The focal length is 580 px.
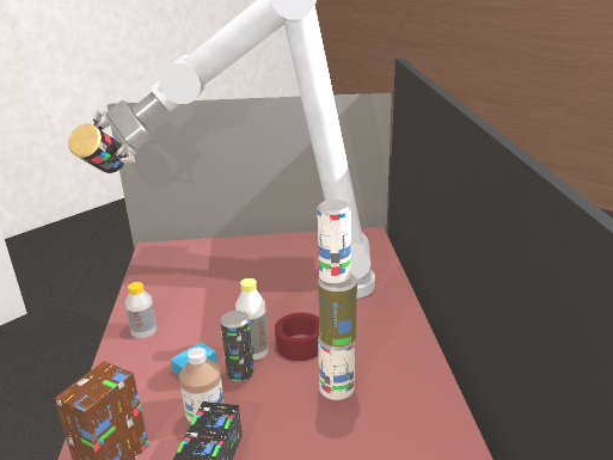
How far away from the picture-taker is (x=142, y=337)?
1.26m

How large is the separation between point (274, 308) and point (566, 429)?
29.31 inches

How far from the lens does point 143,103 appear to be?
1260mm

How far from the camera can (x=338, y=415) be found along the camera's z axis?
1.03m

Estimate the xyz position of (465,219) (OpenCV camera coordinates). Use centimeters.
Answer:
(29.1, -2.0, 104.9)

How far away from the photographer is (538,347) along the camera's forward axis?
784mm

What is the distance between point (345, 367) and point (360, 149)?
737 mm

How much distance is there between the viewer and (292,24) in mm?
1121

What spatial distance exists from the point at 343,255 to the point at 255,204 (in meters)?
0.74

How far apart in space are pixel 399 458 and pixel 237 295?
1.961 feet

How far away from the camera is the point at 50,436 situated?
2.20 meters

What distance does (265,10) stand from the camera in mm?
1123

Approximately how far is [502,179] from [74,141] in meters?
0.87

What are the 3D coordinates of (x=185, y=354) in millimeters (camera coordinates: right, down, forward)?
(-236, 244, 1151)

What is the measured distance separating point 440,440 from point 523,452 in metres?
0.15

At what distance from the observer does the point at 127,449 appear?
0.94 metres

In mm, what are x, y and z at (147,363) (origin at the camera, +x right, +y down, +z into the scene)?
(-317, 268, 1179)

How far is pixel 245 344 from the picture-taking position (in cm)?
108.3
